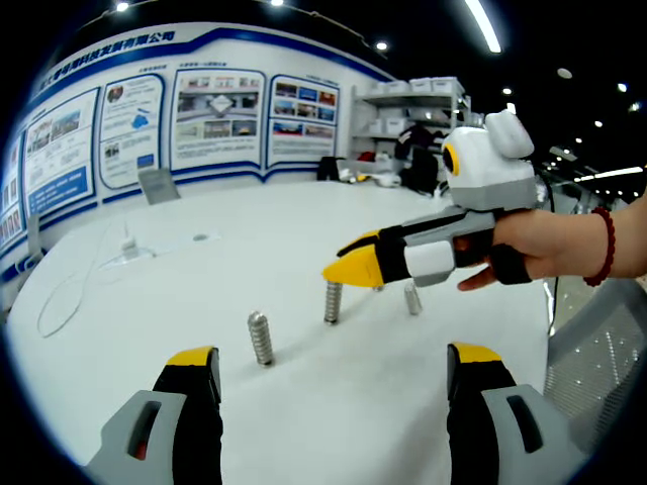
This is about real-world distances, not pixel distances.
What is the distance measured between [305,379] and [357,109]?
3.155 meters

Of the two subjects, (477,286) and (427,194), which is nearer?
(477,286)

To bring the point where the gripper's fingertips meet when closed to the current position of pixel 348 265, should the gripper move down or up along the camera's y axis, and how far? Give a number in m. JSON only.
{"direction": "up", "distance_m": 0.045}

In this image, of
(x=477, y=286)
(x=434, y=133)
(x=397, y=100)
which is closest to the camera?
(x=477, y=286)

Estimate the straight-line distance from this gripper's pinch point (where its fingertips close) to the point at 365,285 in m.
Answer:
0.056

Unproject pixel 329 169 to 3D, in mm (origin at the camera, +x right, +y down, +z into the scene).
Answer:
(-7, -930, 2418)

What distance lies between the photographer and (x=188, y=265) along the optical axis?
1.004 feet

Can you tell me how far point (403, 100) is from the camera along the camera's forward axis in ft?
6.942

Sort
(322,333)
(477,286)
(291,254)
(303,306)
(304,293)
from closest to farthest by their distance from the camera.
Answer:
(477,286), (322,333), (303,306), (304,293), (291,254)

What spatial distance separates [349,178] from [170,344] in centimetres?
123.9

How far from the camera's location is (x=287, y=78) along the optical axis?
1.792m

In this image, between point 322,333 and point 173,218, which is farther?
point 173,218

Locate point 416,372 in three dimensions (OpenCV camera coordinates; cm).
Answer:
(8.0, 11.5, 16.2)

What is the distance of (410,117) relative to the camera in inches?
116.78

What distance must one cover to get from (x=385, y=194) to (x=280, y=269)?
0.838 metres

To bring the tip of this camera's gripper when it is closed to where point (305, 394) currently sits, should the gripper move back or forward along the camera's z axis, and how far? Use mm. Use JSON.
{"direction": "forward", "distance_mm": 27}

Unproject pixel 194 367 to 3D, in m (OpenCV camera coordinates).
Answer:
(-0.060, 0.053, 0.071)

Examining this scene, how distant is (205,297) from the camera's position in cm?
24.0

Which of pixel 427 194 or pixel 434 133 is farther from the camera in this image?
pixel 434 133

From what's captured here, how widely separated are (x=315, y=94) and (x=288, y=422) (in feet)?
9.171

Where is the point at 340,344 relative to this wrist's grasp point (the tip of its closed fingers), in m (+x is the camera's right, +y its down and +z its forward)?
(0.007, 0.037, 0.081)

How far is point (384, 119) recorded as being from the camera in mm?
2391

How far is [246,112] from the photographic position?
1724 millimetres

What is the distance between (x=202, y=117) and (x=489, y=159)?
221.1cm

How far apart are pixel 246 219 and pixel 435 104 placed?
266.2cm

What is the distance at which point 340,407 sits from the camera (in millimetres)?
133

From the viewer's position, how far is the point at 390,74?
2623mm
